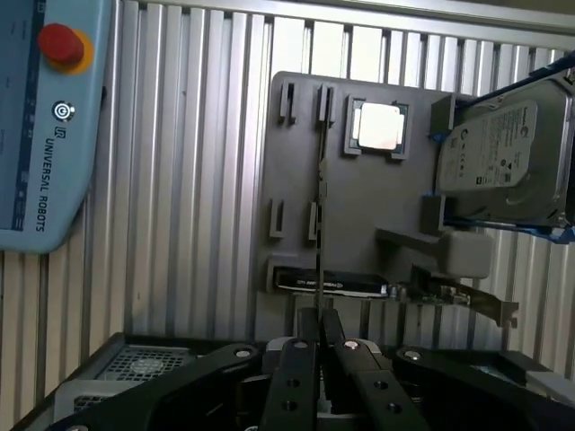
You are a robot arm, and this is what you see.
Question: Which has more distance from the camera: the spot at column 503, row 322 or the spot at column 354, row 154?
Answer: the spot at column 354, row 154

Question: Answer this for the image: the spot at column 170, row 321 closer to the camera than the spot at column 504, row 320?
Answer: no

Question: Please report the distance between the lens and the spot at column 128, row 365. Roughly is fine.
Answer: 30 cm

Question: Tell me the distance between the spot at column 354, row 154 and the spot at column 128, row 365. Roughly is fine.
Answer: 28 cm

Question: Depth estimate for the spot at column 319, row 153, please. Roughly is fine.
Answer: 34 cm

